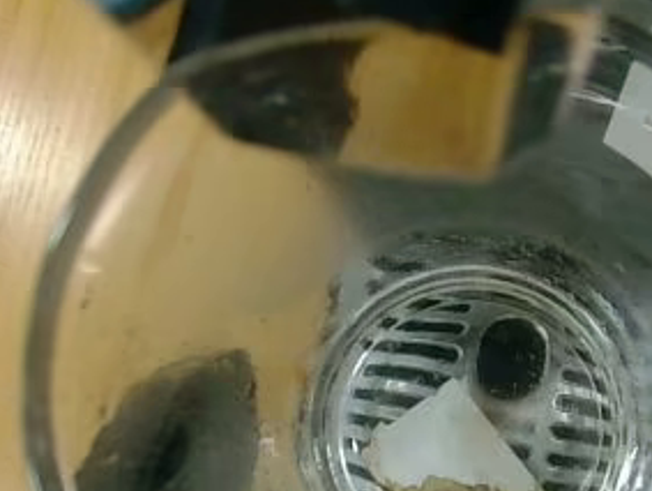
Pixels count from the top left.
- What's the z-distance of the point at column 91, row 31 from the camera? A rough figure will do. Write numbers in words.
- Two hundred twenty-five millimetres.
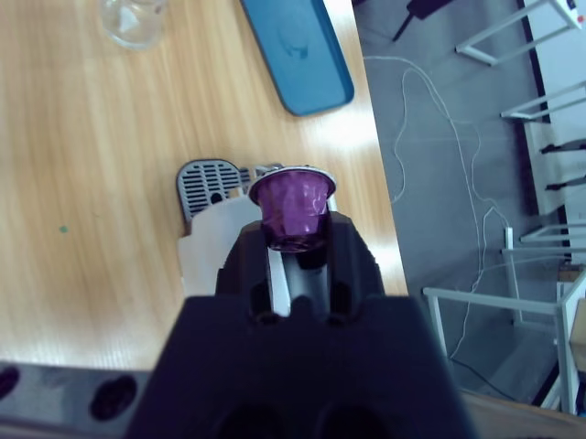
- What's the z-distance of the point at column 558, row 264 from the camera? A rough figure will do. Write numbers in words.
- Two thousand nine hundred forty-three millimetres.
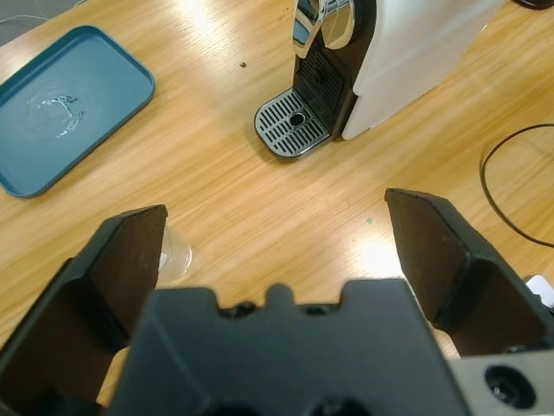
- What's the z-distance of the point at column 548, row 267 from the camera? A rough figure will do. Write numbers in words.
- Three hundred forty-seven millimetres.
